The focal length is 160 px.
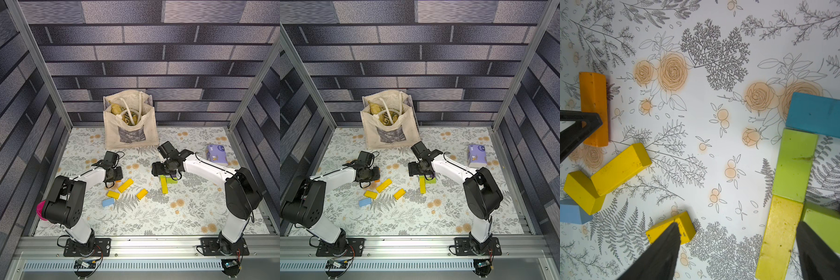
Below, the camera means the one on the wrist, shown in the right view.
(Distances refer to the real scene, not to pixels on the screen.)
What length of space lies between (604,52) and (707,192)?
0.220m

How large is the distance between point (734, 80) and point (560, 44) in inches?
10.73

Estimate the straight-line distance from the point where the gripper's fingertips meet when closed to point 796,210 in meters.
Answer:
0.076

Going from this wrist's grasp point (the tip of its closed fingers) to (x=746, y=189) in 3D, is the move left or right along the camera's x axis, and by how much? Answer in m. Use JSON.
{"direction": "right", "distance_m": 0.028}

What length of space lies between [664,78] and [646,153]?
0.297 feet

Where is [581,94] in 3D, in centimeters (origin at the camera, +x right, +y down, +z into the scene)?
(-14.5, -5.4, 23.9)

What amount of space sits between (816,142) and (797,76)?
0.060 m

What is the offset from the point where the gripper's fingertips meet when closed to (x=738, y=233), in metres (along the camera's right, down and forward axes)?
(0.022, 0.049, 0.082)

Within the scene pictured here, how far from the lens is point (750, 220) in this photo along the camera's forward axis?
16.6 centimetres

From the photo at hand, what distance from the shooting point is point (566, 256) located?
1.087 ft

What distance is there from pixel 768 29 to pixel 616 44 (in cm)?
19.3

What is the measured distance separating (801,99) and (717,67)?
92 millimetres

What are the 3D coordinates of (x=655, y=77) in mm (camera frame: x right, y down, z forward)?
(-51, -71, 209)

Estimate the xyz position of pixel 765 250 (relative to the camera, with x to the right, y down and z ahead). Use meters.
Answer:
(0.066, 0.104, 0.147)

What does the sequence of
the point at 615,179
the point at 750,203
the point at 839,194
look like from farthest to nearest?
the point at 615,179 > the point at 750,203 > the point at 839,194

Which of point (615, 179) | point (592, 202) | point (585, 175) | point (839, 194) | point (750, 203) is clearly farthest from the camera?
point (585, 175)

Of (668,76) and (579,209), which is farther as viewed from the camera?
(579,209)

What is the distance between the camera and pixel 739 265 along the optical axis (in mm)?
177

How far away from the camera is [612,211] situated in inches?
10.51

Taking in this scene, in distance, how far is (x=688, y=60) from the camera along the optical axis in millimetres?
185

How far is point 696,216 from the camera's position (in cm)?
19.8

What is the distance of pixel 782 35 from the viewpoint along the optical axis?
0.135m

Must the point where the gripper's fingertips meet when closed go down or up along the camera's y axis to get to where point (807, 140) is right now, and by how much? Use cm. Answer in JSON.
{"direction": "up", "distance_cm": 5.1}

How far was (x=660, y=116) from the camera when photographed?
0.689ft

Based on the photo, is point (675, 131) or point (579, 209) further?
point (579, 209)

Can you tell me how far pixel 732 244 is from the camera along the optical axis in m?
0.178

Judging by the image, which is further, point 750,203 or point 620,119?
point 620,119
